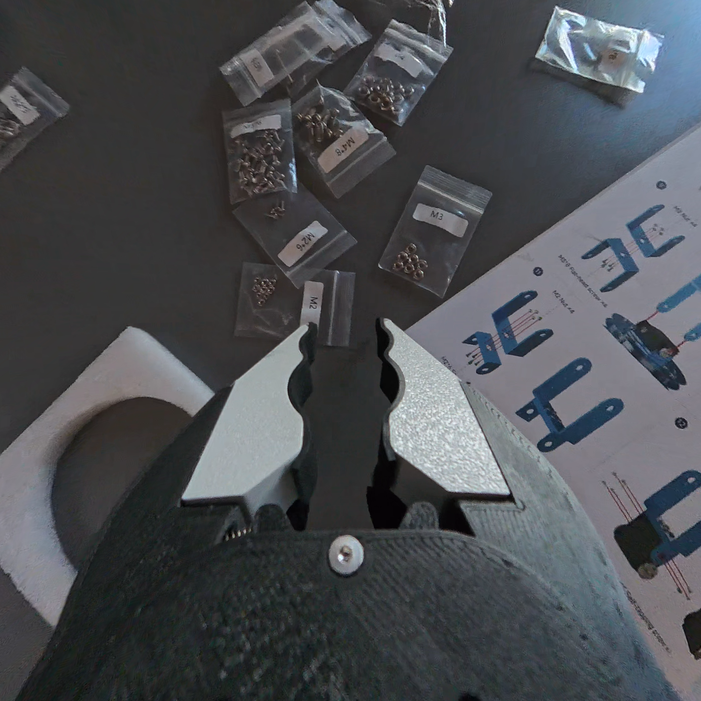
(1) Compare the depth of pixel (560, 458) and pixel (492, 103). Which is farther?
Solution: Pixel (492, 103) is deeper.
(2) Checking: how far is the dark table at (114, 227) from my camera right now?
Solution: Looks like 16.7 centimeters.
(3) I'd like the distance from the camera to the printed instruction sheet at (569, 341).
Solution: Estimated at 15.3 centimeters.
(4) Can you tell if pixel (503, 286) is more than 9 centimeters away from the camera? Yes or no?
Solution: yes
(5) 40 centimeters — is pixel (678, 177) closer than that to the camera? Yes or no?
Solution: yes
